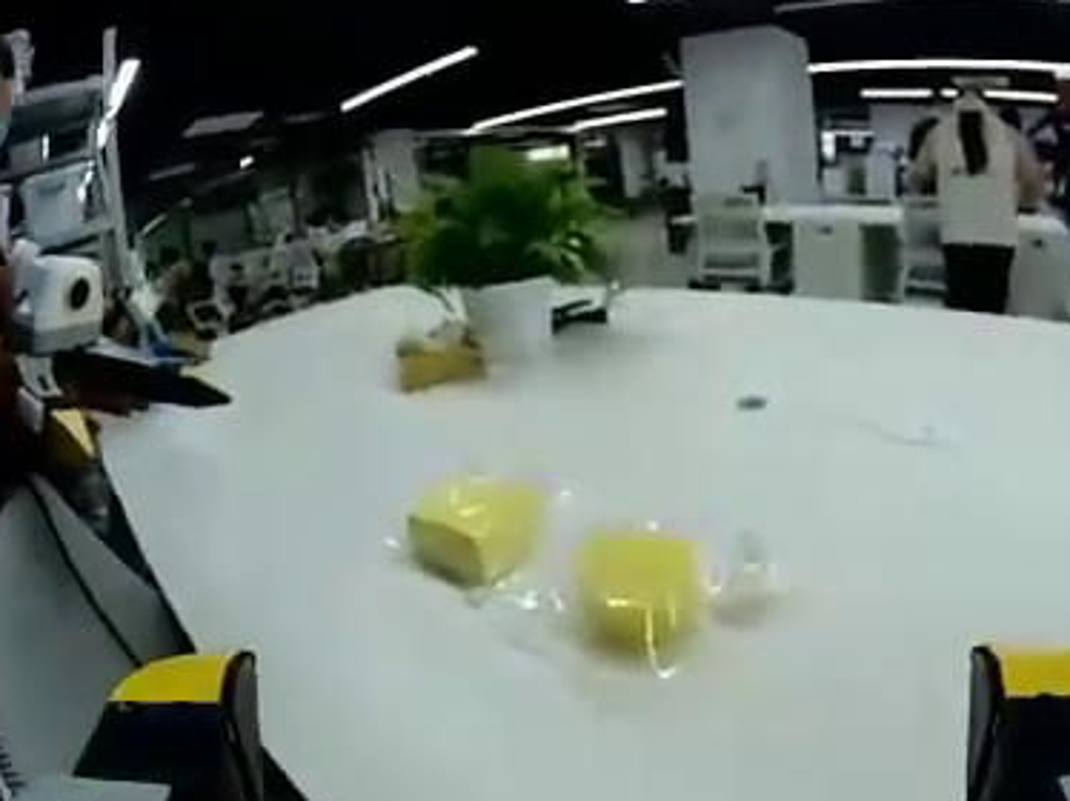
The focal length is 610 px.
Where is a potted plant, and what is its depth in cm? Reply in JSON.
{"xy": [513, 230], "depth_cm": 87.9}
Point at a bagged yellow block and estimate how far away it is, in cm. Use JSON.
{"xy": [476, 524], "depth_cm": 42.8}
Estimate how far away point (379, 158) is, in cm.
504.3
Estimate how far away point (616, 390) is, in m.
0.788
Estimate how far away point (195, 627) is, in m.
0.369
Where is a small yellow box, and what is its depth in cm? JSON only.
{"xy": [642, 587], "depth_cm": 34.8}
